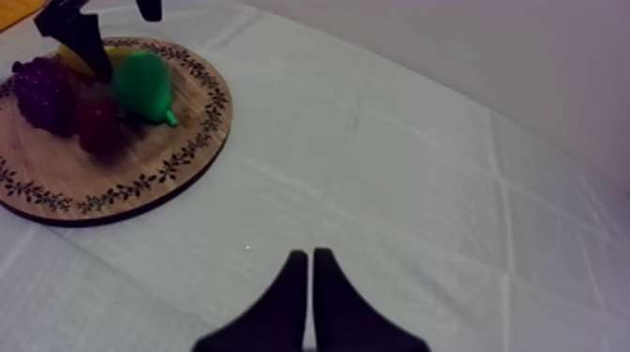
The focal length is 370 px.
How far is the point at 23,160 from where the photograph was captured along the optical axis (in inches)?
10.50

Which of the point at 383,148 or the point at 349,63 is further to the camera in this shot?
the point at 349,63

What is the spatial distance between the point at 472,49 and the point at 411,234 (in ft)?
1.233

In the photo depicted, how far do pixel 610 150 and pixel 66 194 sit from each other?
84.3 centimetres

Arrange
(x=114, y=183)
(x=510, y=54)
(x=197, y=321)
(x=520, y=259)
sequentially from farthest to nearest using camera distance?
(x=510, y=54) > (x=520, y=259) > (x=114, y=183) > (x=197, y=321)

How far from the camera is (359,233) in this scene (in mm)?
331

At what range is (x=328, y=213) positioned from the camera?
1.105 ft

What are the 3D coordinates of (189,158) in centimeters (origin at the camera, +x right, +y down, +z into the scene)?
(-12.7, -1.8, 32.5)

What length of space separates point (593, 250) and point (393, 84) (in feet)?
1.302

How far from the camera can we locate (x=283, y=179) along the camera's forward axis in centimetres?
35.1

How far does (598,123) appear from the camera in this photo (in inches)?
21.14

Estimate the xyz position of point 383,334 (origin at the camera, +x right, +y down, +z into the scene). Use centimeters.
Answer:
(1.1, 2.9, 6.2)

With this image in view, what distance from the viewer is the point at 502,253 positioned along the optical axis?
36.1 centimetres

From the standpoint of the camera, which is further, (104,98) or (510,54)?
(510,54)

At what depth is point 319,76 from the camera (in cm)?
49.7

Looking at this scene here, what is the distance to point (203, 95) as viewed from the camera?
39.5 cm

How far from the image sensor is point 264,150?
37.2cm

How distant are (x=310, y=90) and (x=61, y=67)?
314mm

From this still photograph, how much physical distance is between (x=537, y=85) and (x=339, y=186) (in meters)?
0.433

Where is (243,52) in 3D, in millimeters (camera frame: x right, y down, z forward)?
(-117, -178, 490)

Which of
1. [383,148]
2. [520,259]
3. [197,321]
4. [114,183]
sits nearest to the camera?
[197,321]

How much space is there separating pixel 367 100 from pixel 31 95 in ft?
1.369
